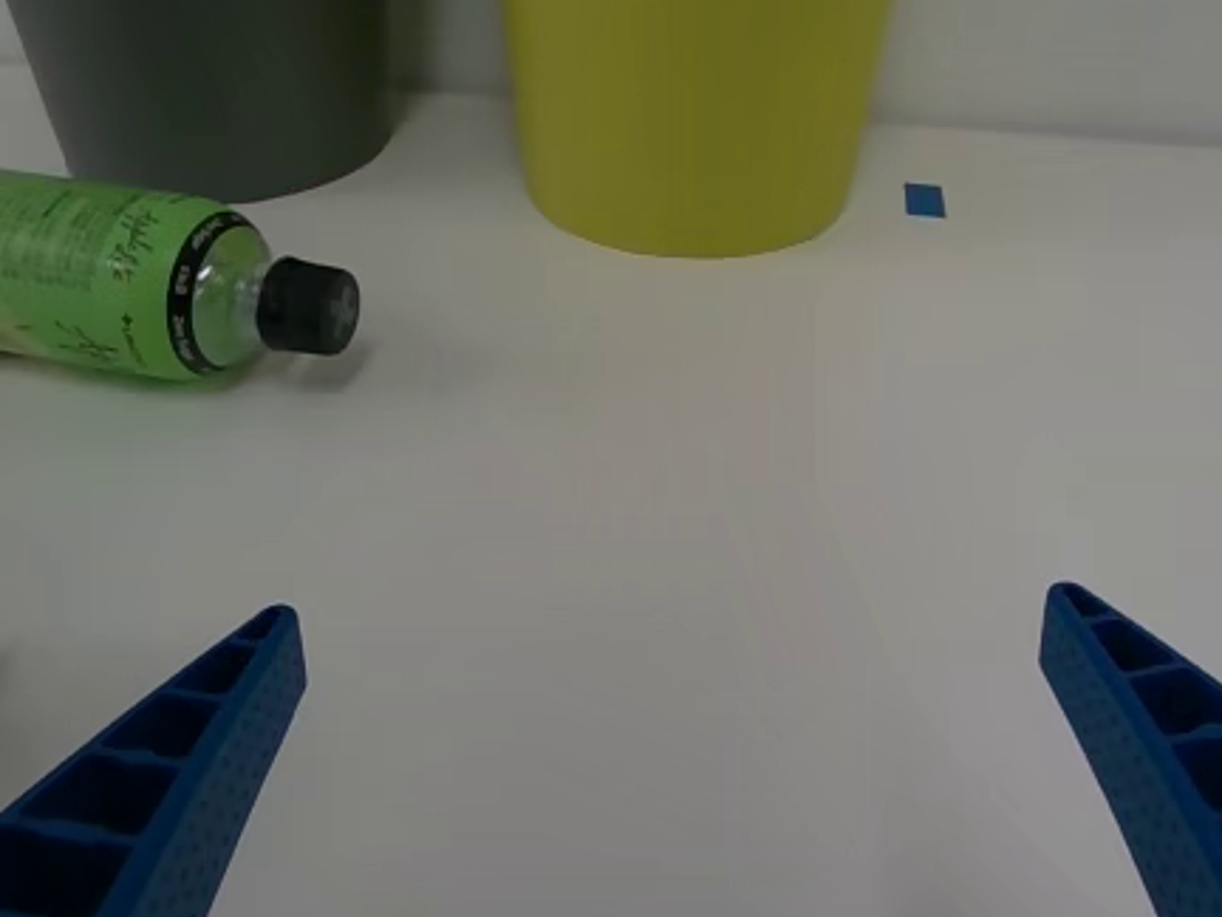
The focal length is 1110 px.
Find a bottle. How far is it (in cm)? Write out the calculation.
Pixel: (72, 275)
Edge pixels: (160, 378), (186, 196)
Apparent size = sqrt((186 - 160)**2 + (378 - 196)**2) = 184 px
Physical size ~ 6.1 cm
Depth = focal length * physical size / apparent size = 1110 * 6.1 / 184 = 36.8 cm
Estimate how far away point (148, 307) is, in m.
0.35
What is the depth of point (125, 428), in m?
0.36
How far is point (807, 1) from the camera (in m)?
0.43
